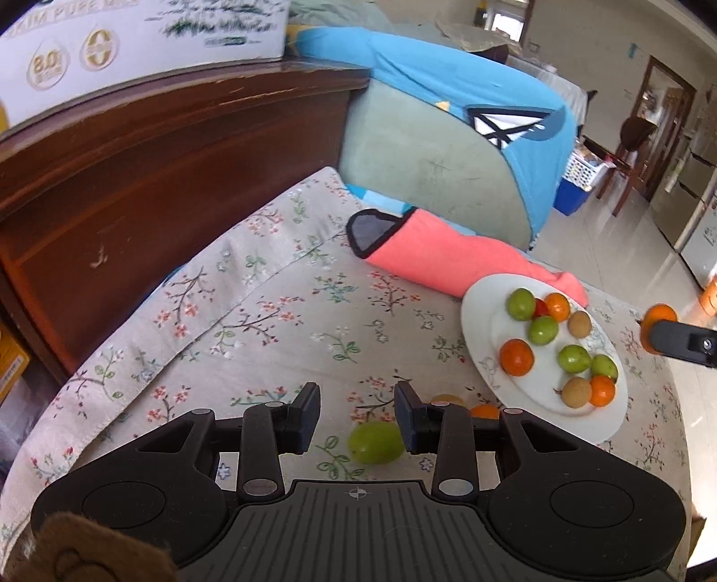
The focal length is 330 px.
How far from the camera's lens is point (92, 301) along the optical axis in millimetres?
178

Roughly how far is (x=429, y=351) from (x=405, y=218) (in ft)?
0.493

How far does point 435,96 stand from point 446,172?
0.362ft

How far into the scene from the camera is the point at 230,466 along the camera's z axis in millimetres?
177

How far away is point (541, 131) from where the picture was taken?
33.6 cm

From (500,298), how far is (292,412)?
277mm

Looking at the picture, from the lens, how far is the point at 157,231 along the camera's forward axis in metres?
0.214

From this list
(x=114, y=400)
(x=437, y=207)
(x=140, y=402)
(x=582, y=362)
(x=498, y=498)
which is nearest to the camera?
(x=498, y=498)

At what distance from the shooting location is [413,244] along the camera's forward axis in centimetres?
32.9

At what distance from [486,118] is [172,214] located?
0.377 m

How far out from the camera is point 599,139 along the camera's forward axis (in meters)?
2.943

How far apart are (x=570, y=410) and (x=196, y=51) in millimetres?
445

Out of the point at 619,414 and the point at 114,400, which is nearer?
the point at 114,400

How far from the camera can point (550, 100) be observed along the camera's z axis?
1.020ft

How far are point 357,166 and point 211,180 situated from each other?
285 mm

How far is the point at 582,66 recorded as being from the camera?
8.769 feet

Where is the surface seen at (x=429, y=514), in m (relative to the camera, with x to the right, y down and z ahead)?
(0.013, 0.038, 0.053)

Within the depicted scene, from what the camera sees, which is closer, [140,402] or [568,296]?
[140,402]

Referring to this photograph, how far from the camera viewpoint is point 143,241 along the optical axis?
20.4cm

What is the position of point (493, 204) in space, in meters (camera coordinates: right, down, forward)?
(0.189, -0.147, 0.428)

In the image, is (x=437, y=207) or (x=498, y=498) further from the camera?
(x=437, y=207)

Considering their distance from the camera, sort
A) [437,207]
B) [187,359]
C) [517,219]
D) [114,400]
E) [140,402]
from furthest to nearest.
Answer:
[437,207]
[517,219]
[187,359]
[140,402]
[114,400]

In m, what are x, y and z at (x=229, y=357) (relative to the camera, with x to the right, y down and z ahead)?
(-0.096, 0.035, 0.233)
